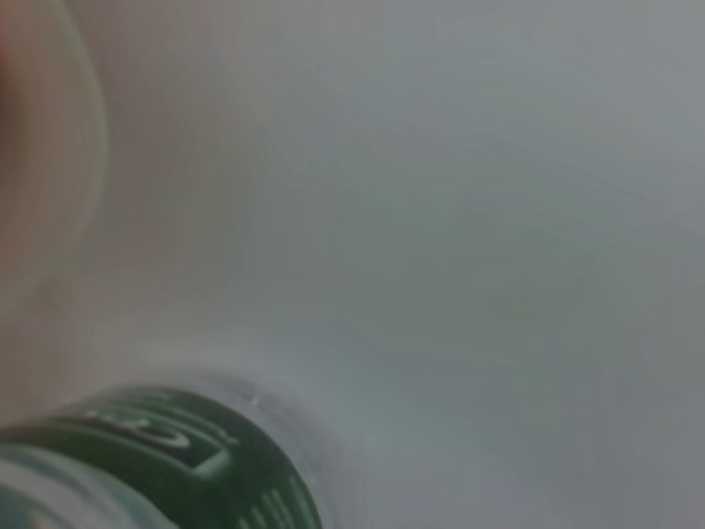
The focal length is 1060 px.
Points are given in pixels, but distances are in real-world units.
I'd like to know the distance between the spot at pixel (248, 159) and the spot at pixel (406, 91). -> 3.3 centimetres
I'd like the distance from the camera to the spot at pixel (434, 301). -> 19.7 centimetres
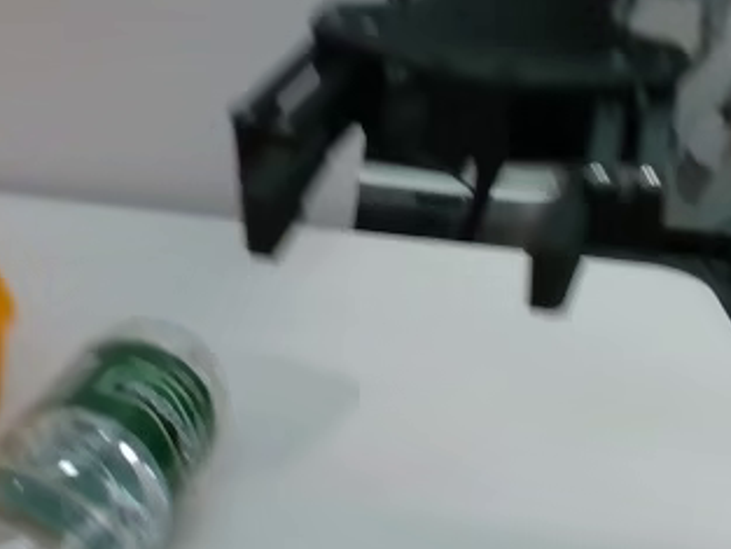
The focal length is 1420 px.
I'd like to know the distance between the spot at pixel (78, 199) and the spot at pixel (197, 45). -> 11.0 centimetres
I'd like the distance from the camera to the spot at pixel (234, 19). -> 74.7 centimetres
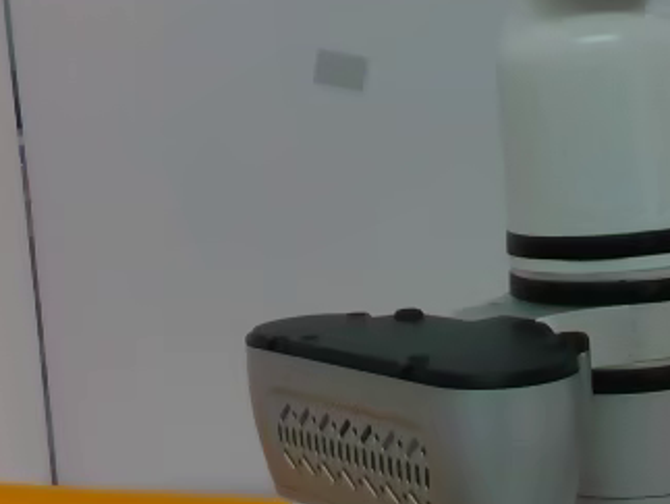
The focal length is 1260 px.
I'd like to know the distance between the spot at pixel (436, 129) and the spot at pixel (583, 38). -> 35.3 centimetres
I'd like the distance from the camera to the spot at pixel (117, 430). -> 79.5 centimetres
